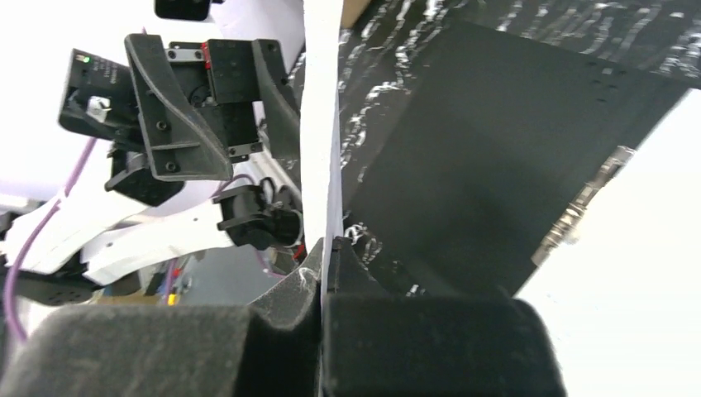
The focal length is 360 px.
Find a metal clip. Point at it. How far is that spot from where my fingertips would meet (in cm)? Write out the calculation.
Where the fingertips would meet: pixel (332, 244), depth ~ 14.9 cm
Metal clip: pixel (563, 231), depth ~ 34.6 cm
Ahead = object depth - fingertip depth = 34.6 - 14.9 = 19.7 cm
Right of the fingertips ~ 21.4 cm
Down from the fingertips ~ 1.1 cm
Straight-line distance = sqrt(ahead**2 + right**2 + down**2) = sqrt(19.7**2 + 21.4**2 + 1.1**2) = 29.1 cm
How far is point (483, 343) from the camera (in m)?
0.03
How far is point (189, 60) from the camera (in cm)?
26.9
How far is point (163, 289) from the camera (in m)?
0.98
